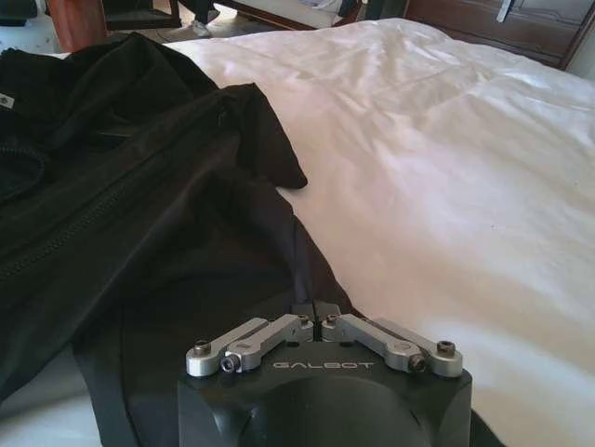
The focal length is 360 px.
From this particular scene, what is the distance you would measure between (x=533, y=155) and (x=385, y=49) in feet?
1.91

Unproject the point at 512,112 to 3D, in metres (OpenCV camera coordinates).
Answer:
(0.442, -0.228, 0.727)

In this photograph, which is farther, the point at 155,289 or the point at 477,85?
the point at 477,85

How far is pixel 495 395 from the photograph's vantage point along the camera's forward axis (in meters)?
0.23

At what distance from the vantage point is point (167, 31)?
125.20 inches

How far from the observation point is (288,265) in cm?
29.1

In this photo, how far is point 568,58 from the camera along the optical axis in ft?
7.33

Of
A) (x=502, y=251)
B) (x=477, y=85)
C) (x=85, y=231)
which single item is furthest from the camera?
(x=477, y=85)

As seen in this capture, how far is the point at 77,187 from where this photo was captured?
10.36 inches

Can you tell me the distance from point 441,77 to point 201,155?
2.332 feet

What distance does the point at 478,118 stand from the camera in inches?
25.32

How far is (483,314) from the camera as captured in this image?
0.29m

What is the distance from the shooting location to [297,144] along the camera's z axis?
18.52 inches

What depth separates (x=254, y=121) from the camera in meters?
0.40

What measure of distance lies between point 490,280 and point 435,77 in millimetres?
653

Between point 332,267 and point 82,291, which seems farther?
point 332,267

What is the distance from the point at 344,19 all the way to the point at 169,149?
2.85 meters

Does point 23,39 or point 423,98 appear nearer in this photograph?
point 423,98

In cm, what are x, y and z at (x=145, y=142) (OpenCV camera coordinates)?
(-12.8, -7.2, 31.5)

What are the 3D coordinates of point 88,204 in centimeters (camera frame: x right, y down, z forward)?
(-14.6, -1.5, 25.8)

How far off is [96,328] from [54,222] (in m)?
0.08

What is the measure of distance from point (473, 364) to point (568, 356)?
0.08m

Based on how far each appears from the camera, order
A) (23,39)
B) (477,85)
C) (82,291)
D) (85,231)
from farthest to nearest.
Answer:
(23,39)
(477,85)
(85,231)
(82,291)
